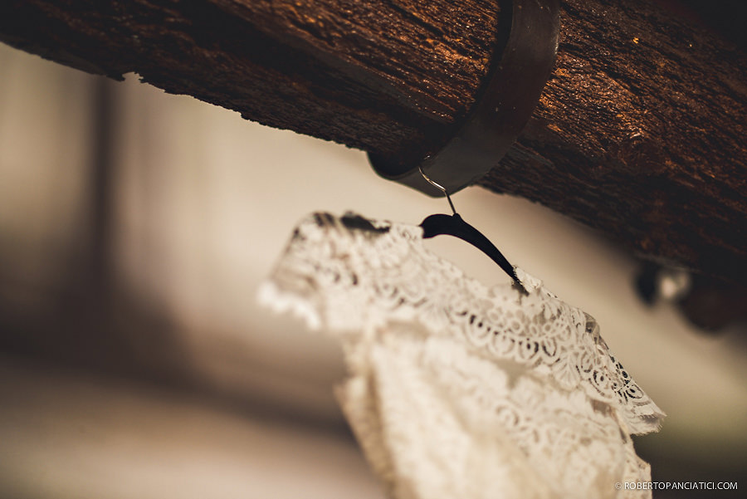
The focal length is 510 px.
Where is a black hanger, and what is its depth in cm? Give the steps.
Location: (464, 233)
Opposite edges: (420, 173), (523, 286)
Size in the image = √((523 - 420)² + (286 - 173)²) = 153 px
True size ≈ 14.9 cm
Distance = focal length · true size / size in the image = 510 · 14.9 / 153 = 49.7 cm
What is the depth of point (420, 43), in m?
0.459
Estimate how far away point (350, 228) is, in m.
0.430
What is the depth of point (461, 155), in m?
0.480
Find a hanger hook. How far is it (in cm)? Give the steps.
Location: (438, 188)
Opposite edges: (417, 166), (456, 213)
Size in the image = √((456 - 417)² + (213 - 166)²) = 61 px
True size ≈ 6.0 cm
Distance = focal length · true size / size in the image = 510 · 6.0 / 61 = 50.2 cm
